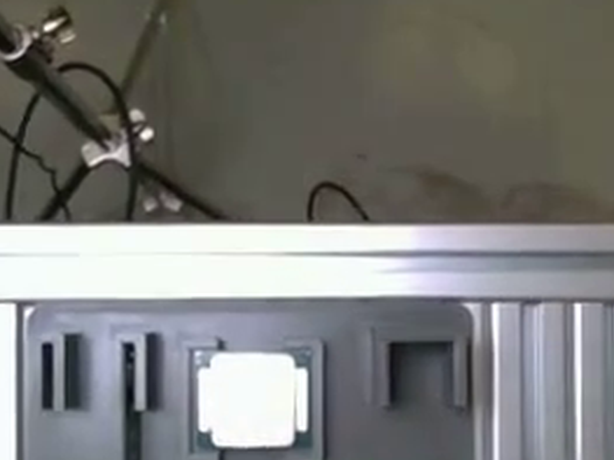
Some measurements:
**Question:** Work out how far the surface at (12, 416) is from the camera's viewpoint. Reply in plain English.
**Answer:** Roughly 0.43 meters.

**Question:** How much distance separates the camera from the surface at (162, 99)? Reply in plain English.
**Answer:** That's 1.31 meters.

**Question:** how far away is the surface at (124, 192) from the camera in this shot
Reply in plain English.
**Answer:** Around 1.25 meters.

